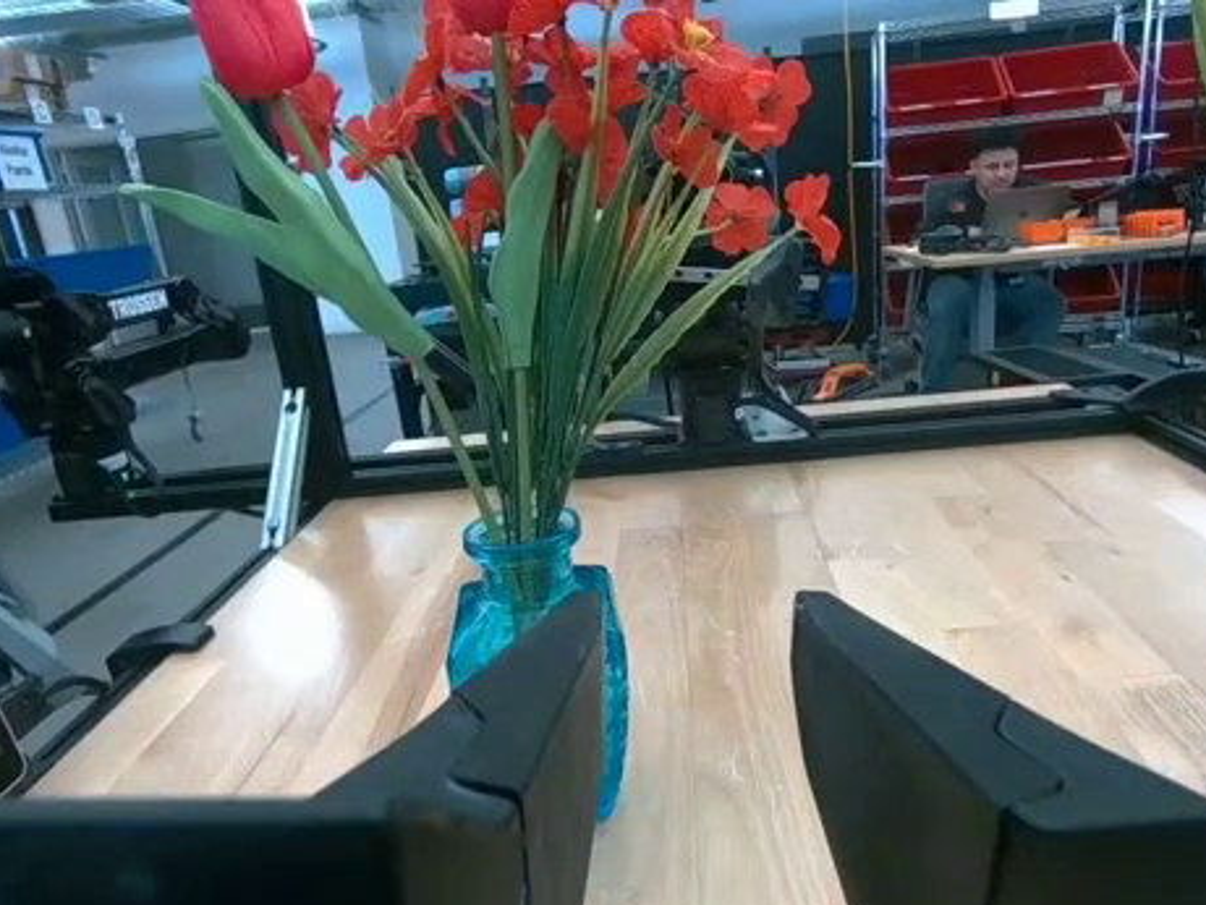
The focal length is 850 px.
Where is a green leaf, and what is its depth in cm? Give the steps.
Location: (516, 270)
Edges: (504, 358), (538, 128)
Size in pixels = sqrt((538 - 504)^2 + (358 - 128)^2) = 232 px
Actual size: about 7.7 cm
Depth = focal length * actual size / size in pixels = 850 * 7.7 / 232 = 28.2 cm
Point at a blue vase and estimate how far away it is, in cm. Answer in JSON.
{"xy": [532, 576], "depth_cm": 31.9}
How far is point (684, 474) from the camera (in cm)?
74.6
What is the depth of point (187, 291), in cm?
93.0
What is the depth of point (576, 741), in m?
0.079
